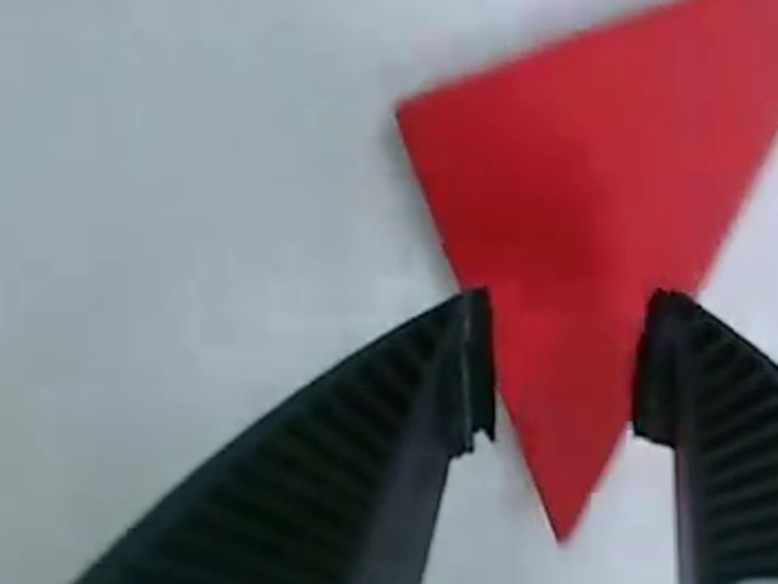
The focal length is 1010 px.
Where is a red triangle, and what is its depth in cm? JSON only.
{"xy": [587, 170], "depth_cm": 14.0}
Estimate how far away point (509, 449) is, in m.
0.158
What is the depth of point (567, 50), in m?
0.139
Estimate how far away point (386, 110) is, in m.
0.147
